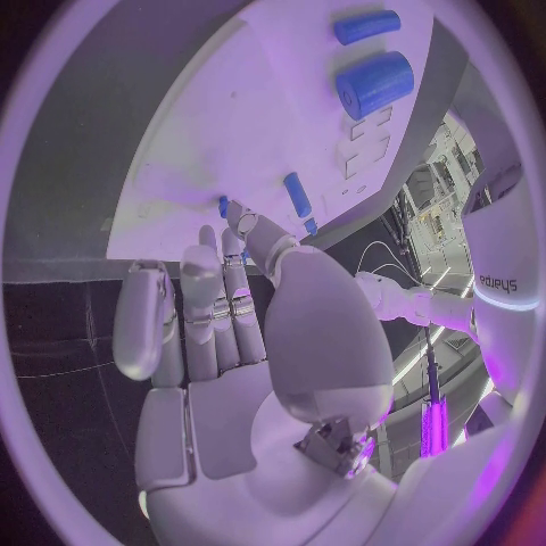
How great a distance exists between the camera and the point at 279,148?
12.5 cm

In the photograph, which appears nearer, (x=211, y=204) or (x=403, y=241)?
(x=211, y=204)

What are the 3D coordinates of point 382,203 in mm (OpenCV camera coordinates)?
(427, -205, 453)

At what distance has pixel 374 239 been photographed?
708 mm

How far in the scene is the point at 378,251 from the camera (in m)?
0.699

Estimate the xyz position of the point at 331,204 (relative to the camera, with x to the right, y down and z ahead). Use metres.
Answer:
(0.127, -0.108, 0.279)

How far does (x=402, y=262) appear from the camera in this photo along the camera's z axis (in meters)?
0.644

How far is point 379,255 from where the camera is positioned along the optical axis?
27.40 inches

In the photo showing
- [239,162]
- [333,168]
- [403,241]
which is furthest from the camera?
[403,241]

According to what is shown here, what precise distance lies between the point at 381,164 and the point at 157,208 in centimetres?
34.0

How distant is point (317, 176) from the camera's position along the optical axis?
187mm

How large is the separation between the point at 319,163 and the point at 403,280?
833 mm

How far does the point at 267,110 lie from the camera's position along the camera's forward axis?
0.292ft

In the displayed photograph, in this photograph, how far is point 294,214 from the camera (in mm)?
256

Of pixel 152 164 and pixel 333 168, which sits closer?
pixel 152 164

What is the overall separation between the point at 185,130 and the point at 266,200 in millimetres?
127

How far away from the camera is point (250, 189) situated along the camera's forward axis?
0.525 feet

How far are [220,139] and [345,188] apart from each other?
0.749ft

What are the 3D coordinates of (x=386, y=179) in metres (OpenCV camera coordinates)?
(0.282, -0.177, 0.275)

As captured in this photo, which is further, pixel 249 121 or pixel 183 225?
pixel 183 225

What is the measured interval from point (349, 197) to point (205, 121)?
30.1cm

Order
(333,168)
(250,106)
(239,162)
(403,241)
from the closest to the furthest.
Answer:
1. (250,106)
2. (239,162)
3. (333,168)
4. (403,241)

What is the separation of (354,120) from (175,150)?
5.40 inches
